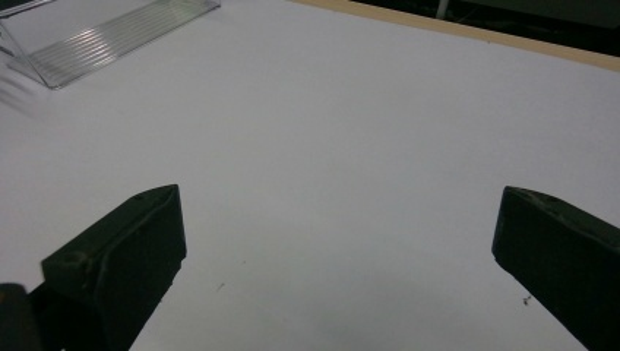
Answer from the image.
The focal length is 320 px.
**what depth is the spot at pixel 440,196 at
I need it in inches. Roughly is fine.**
It's about 9 in away.

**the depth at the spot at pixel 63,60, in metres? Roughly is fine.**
The depth is 0.35 m.

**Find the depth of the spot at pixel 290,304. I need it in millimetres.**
Around 177 mm.

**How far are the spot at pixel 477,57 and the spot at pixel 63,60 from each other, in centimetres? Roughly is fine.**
roughly 46 cm

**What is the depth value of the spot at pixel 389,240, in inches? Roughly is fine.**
That's 8 in.

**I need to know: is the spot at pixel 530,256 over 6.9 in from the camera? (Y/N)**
N.

